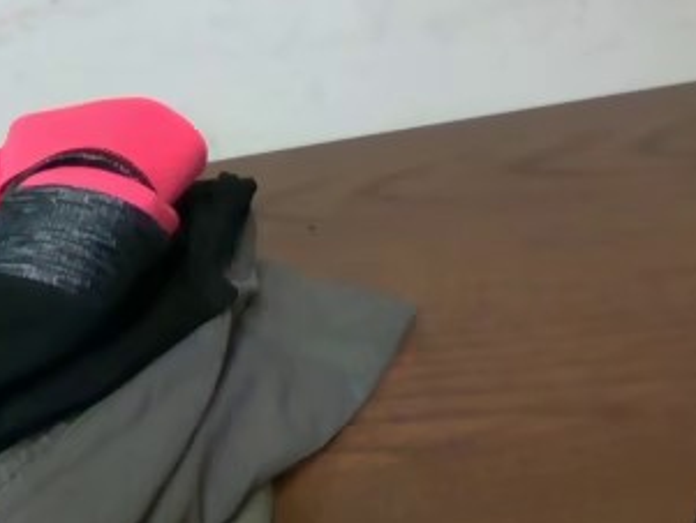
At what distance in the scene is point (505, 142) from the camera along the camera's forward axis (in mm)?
578

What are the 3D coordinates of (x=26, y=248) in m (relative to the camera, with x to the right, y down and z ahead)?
(-0.104, -0.004, 0.243)

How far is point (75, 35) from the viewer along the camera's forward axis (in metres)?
0.555

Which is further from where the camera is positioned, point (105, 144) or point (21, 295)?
point (105, 144)

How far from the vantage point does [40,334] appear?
23.7 centimetres

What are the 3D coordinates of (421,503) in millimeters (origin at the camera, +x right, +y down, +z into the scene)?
(30, 97, 305)

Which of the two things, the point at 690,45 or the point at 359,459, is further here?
the point at 690,45

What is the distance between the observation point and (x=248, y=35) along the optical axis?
1.867ft

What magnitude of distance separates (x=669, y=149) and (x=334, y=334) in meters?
0.305

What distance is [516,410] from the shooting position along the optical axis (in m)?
0.341

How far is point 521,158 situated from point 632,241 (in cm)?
13.3

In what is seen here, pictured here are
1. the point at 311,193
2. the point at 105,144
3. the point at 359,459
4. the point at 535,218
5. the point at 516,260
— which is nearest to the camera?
the point at 105,144

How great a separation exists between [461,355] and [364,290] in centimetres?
6.6

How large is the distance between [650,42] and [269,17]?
1.018ft

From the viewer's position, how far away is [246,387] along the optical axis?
31.3cm

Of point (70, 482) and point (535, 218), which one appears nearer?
point (70, 482)

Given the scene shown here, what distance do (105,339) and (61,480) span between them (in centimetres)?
5.1

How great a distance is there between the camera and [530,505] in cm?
29.7

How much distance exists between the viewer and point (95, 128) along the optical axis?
0.306 meters

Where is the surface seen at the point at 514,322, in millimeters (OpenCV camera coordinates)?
(87, 32, 394)

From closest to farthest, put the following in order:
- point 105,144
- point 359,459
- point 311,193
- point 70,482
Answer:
point 70,482 < point 105,144 < point 359,459 < point 311,193

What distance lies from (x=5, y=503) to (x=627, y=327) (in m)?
0.292

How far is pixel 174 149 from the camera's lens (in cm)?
31.6
